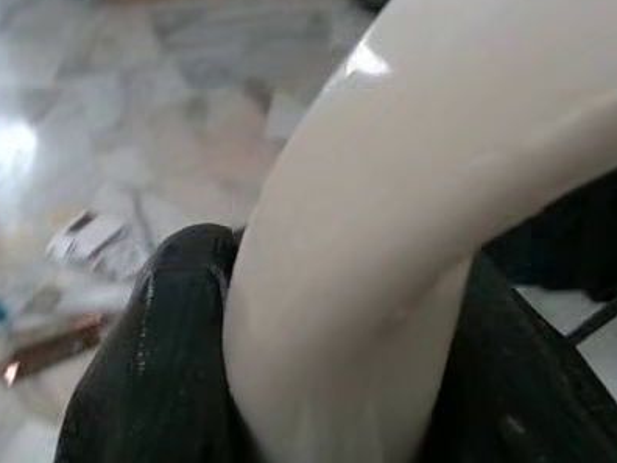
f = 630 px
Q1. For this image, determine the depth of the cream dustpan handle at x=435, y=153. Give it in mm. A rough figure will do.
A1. ~65 mm

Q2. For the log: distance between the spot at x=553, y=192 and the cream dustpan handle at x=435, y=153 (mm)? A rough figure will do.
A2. ~13 mm

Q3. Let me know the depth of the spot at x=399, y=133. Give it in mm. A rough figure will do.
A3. ~66 mm

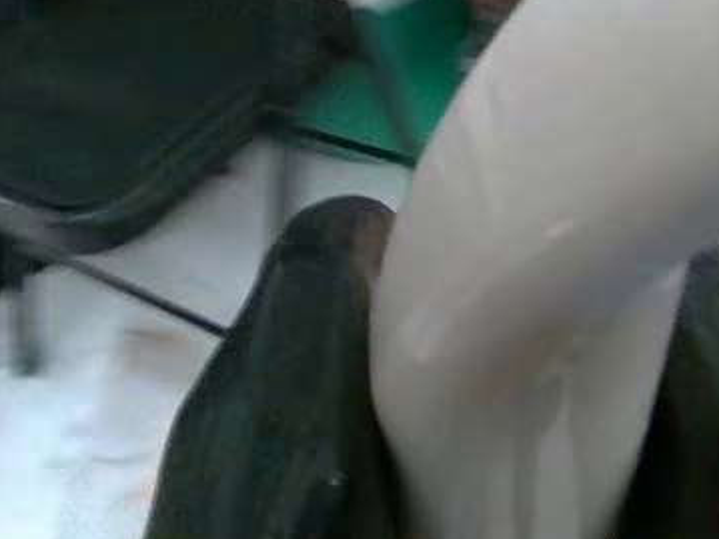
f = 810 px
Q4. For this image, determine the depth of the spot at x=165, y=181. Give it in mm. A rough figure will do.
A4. ~729 mm

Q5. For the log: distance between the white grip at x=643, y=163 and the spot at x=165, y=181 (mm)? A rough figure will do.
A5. ~695 mm

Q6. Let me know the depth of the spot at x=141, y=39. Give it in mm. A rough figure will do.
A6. ~857 mm

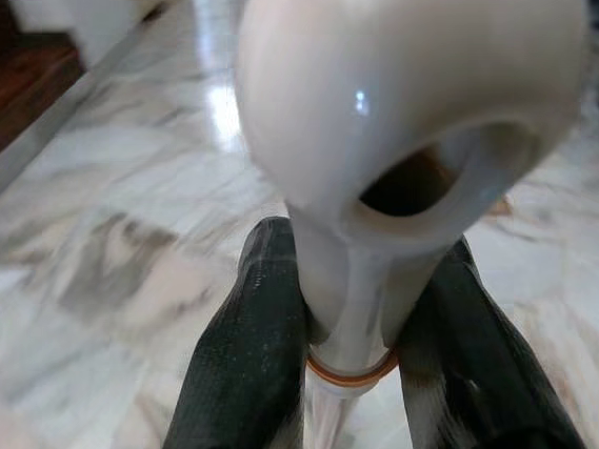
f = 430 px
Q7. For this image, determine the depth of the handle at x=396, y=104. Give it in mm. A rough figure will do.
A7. ~46 mm

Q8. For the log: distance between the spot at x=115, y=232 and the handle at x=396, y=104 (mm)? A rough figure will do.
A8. ~1225 mm

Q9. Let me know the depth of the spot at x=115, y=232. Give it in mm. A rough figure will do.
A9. ~1163 mm

